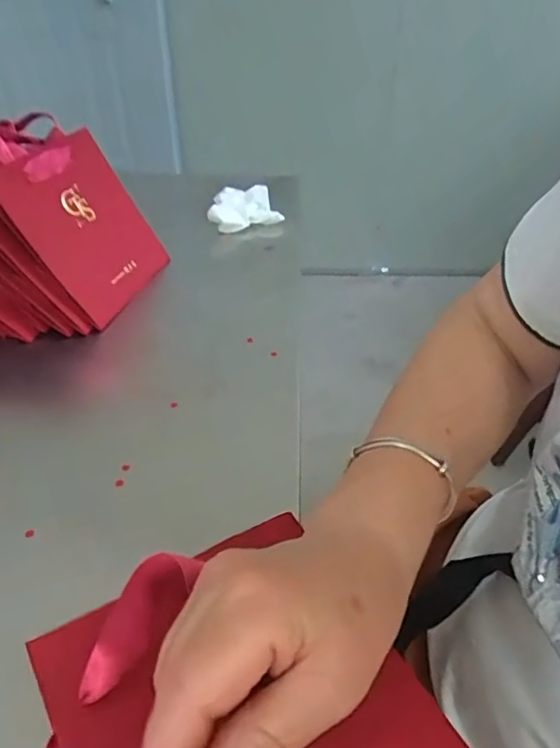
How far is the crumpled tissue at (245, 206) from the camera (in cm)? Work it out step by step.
Edge pixels: (206, 216), (270, 202)
Real size ≈ 7.6 cm
Size in pixels = √((270 - 206)² + (216 - 202)²) = 66 px
Focal length ≈ 550 px
Distance from the camera = focal length × real size / size in pixels = 550 × 7.6 / 66 = 63.3 cm
